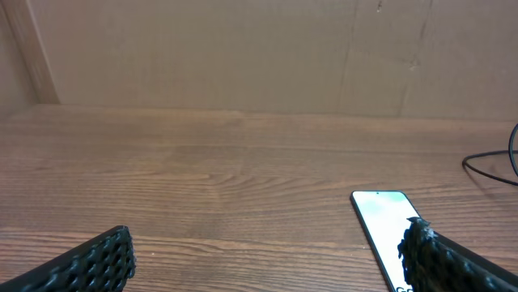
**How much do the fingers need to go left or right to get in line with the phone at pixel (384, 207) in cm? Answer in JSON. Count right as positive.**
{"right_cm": 16.2}

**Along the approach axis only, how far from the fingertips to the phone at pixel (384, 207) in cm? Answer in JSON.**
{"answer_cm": 20.1}

